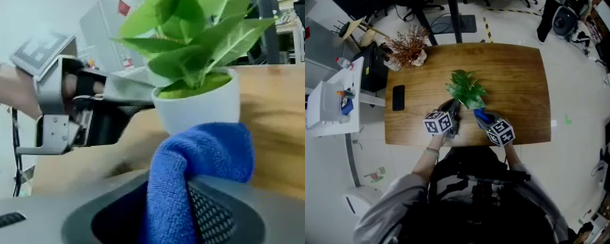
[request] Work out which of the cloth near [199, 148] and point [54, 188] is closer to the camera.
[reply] the cloth near [199, 148]
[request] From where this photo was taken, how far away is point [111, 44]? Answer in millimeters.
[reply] ~1389 mm
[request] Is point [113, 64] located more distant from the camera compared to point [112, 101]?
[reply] yes
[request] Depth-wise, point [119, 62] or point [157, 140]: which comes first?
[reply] point [157, 140]
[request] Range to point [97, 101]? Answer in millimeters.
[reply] ~180 mm
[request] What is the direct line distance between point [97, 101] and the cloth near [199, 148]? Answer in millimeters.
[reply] ~131 mm
